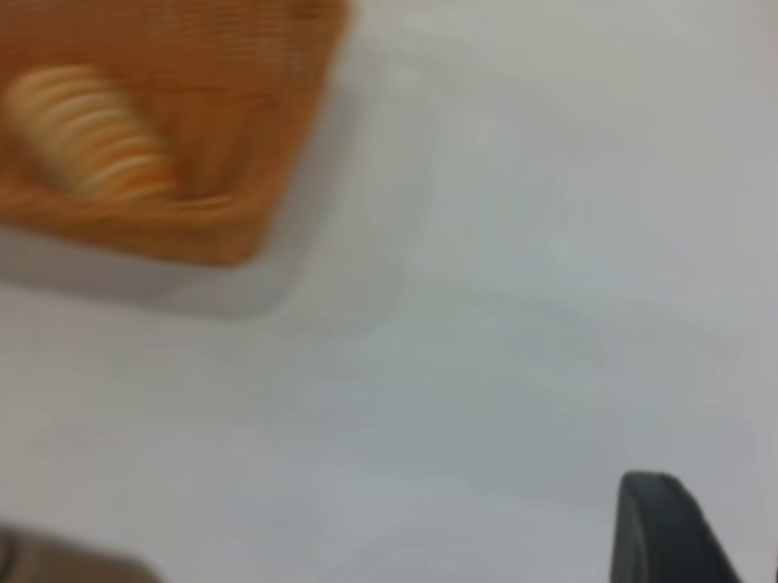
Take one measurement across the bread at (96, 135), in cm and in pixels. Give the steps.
Real span ≈ 6.3 cm
Edges: (52, 172), (132, 106)
Span in pixels = sqrt((132 - 52)^2 + (172 - 106)^2) = 104 px
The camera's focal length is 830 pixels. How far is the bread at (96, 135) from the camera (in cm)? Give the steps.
Distance = focal length * real span / span in pixels = 830 * 6.3 / 104 = 50.3 cm
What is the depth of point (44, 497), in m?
0.432
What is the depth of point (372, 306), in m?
0.497
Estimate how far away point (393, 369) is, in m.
0.476
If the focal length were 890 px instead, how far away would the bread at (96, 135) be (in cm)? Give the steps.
Distance = focal length * real span / span in pixels = 890 * 6.3 / 104 = 53.9 cm
